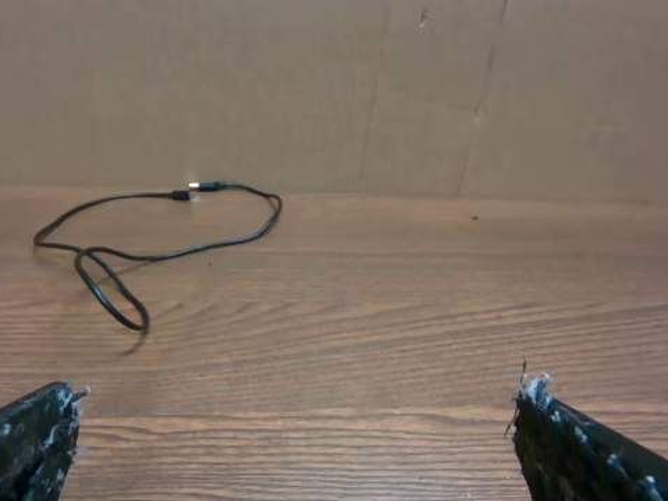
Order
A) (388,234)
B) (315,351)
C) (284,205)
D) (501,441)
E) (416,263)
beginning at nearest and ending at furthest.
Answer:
1. (501,441)
2. (315,351)
3. (416,263)
4. (388,234)
5. (284,205)

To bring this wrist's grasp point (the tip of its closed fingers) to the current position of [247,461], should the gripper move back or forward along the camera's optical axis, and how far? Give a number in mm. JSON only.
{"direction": "forward", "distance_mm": 171}

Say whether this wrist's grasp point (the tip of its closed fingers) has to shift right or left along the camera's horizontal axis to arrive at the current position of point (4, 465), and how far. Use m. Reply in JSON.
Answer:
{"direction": "left", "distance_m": 0.046}

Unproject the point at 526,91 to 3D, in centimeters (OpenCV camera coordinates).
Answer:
(25.3, -21.1, 61.3)

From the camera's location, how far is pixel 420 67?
57.6 centimetres

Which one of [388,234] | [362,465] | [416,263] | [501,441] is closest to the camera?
[362,465]

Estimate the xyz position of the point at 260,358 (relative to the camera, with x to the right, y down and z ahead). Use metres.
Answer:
(-0.056, 0.082, 0.341)

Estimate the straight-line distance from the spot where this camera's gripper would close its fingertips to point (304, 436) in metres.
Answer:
0.210

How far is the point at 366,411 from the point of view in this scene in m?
0.310

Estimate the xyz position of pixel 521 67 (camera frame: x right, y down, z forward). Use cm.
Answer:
(24.0, -23.6, 59.7)

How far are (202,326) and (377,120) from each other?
369 millimetres

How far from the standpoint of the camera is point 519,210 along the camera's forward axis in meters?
0.648

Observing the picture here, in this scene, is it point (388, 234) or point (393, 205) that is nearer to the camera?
point (388, 234)

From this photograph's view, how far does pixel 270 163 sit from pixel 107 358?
35.2cm

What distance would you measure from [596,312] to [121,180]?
568 millimetres

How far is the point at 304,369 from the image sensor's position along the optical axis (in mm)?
336

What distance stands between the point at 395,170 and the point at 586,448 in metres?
0.579

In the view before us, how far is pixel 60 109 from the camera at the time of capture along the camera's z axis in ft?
1.730

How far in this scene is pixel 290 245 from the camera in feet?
1.622

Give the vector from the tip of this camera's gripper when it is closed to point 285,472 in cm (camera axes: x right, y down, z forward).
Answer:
(-2.1, 9.7, 16.8)

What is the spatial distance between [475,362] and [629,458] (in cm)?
30.9

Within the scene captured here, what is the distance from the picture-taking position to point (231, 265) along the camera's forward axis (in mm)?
448

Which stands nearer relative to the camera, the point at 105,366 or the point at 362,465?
the point at 362,465

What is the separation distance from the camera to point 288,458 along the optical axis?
272 mm

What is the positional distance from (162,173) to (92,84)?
0.432 ft

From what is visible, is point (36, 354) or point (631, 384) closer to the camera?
point (36, 354)

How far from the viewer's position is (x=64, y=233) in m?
0.466
